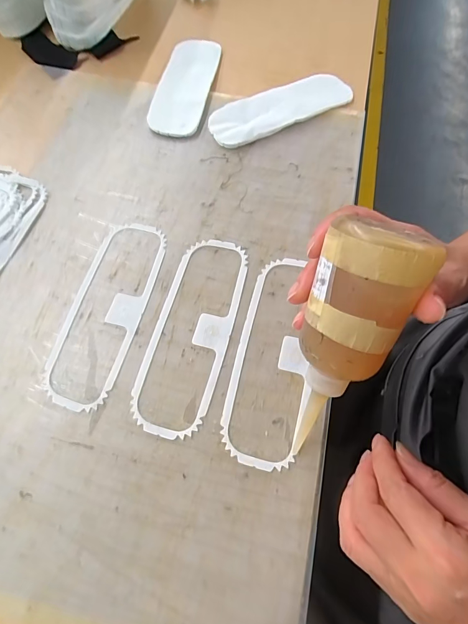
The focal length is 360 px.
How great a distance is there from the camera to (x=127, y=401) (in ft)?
0.99

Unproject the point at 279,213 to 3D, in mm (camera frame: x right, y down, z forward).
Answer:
(49, -105, 381)

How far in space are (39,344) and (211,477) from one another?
0.19 m

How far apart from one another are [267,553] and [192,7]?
71.9 centimetres

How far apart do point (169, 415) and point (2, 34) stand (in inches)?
23.13

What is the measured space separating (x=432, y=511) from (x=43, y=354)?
1.044 feet

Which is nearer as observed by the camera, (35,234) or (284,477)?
(284,477)

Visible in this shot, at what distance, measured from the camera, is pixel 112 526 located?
264 millimetres

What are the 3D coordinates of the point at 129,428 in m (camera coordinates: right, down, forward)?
(-0.086, 0.096, 0.293)

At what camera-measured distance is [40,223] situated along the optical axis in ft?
1.25

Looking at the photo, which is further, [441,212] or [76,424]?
[441,212]

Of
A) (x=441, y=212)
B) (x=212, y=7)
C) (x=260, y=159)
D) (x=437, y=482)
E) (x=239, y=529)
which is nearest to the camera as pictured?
(x=437, y=482)

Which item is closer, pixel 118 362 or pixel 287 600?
pixel 287 600

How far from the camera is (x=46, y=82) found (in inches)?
18.42

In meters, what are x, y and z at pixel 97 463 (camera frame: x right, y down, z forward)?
(-0.109, 0.120, 0.284)

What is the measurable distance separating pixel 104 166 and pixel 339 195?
0.889 ft

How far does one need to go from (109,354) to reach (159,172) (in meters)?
0.22

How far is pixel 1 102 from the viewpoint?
451 millimetres

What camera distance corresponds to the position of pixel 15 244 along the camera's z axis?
369mm

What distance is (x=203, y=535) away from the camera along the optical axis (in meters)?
0.26

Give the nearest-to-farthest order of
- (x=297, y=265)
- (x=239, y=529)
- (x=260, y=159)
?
(x=239, y=529)
(x=297, y=265)
(x=260, y=159)

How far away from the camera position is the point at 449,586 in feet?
0.62

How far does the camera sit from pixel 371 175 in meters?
1.48
